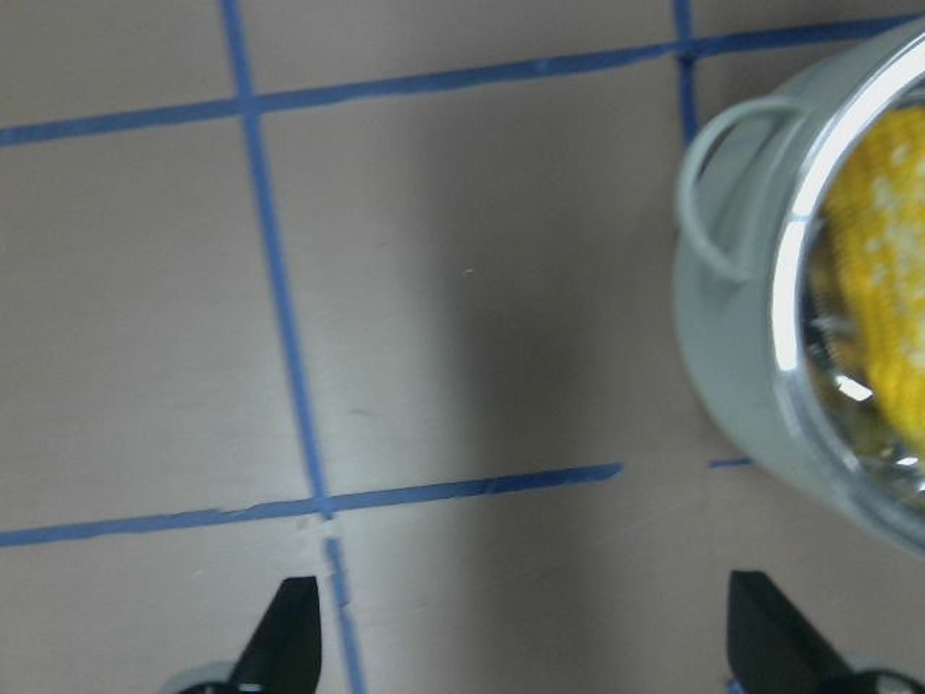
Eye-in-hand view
1. Estimate how far the corn sits to the left or right of the gripper tips. Measure in inches. Positive means right.
6.6
2. Quick check: fingertips to the corn, along the approach axis, how far? Measure in inches.
5.9
